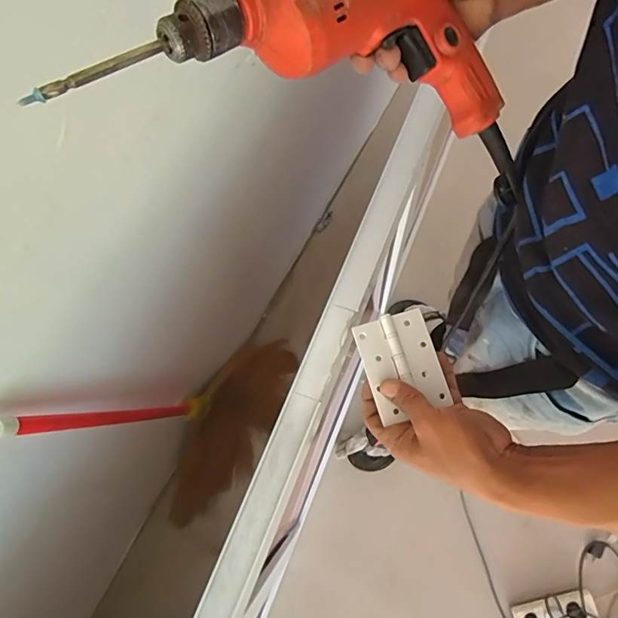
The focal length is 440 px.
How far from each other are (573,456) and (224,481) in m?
1.026

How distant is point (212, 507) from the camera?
1.180 meters

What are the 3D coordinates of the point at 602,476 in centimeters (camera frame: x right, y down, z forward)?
(21.0, 12.0, 31.5)

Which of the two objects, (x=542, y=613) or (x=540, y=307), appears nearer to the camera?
(x=540, y=307)

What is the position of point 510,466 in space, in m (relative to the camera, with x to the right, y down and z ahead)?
(0.157, 0.122, 0.341)

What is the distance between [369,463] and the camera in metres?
1.163

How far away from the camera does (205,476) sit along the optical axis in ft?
3.761

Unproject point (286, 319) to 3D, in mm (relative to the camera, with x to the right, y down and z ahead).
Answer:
(-67, 33, 1329)

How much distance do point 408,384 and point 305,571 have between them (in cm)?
108.1

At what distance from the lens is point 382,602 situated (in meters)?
1.244

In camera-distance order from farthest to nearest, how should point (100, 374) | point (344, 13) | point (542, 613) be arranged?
point (542, 613), point (100, 374), point (344, 13)

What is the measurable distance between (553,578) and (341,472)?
0.586 m

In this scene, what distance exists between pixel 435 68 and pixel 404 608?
54.13 inches

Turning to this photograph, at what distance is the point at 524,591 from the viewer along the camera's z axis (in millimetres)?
1077

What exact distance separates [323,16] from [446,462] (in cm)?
32.8

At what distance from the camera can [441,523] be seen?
1.231 m

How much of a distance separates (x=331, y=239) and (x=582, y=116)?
1.116 m

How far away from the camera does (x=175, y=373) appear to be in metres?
0.916

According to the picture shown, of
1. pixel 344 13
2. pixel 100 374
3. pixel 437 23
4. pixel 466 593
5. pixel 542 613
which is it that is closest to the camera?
pixel 344 13

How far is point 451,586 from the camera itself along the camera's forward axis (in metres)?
1.204

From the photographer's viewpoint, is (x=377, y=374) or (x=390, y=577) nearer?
(x=377, y=374)

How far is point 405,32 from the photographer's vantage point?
1.068 feet

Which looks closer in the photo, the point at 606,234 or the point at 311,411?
the point at 606,234
